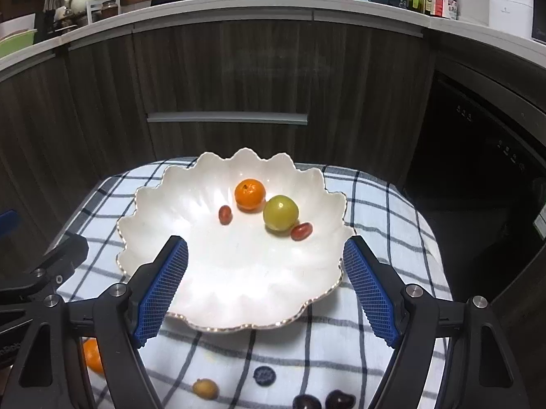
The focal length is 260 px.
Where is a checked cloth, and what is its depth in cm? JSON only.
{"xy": [385, 214], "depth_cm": 36.5}
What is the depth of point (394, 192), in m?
0.41
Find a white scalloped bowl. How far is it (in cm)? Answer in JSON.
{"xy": [229, 280], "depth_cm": 28.5}
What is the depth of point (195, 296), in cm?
26.2
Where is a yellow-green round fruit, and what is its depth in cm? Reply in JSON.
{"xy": [281, 213], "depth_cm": 32.7}
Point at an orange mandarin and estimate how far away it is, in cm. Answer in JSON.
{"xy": [249, 194], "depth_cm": 36.4}
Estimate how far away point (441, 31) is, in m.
0.53
